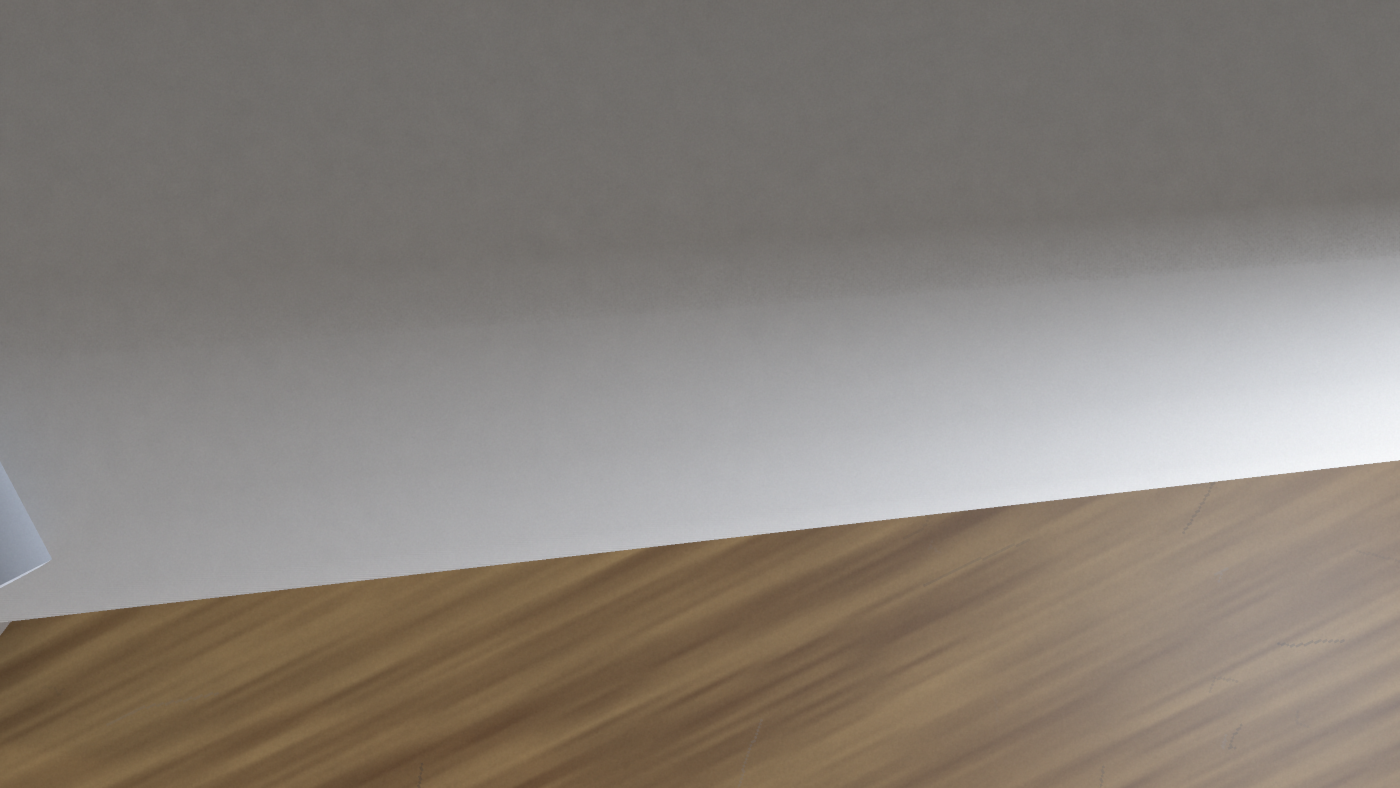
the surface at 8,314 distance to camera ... 15.0 in
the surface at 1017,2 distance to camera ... 18.4 in
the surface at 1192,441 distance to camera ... 19.0 in
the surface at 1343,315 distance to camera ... 19.1 in
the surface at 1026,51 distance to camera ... 18.1 in
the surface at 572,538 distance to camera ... 17.3 in
